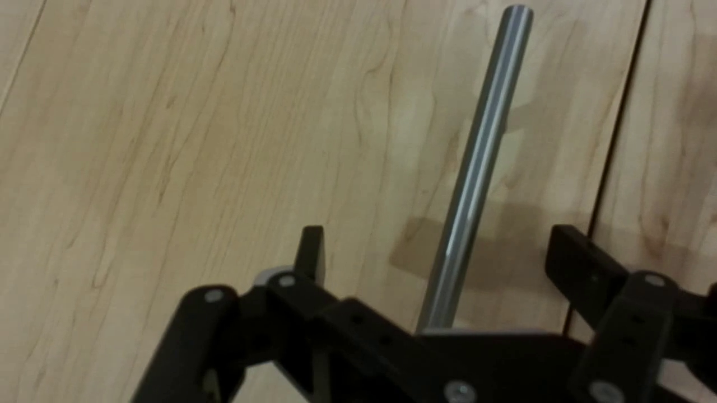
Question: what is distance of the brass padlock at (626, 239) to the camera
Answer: can't see any brass padlock

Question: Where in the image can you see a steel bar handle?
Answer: (476, 168)

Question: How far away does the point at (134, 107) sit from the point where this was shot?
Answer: roughly 10.0 inches

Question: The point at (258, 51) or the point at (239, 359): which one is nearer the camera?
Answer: the point at (239, 359)

